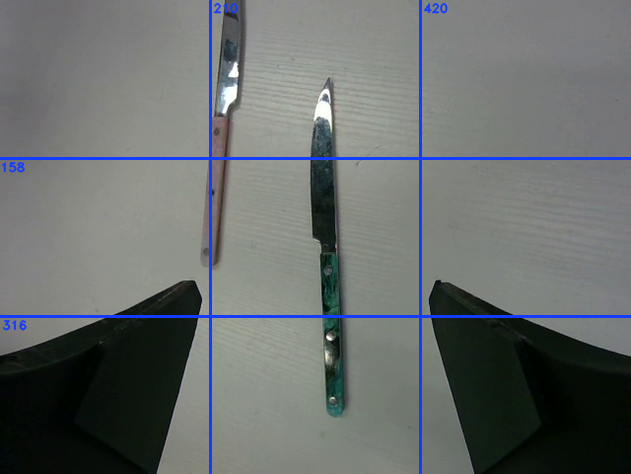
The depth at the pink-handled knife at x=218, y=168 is 295 millimetres.
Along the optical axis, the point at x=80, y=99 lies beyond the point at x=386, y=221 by 85 millimetres.
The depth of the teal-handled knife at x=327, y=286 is 268 millimetres.
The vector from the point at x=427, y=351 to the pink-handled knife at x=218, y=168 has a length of 198 millimetres.
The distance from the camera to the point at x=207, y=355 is 310 millimetres.
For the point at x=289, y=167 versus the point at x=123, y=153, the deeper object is the point at x=123, y=153.
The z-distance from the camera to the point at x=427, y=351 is 254 millimetres.
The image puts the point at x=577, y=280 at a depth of 225 millimetres.
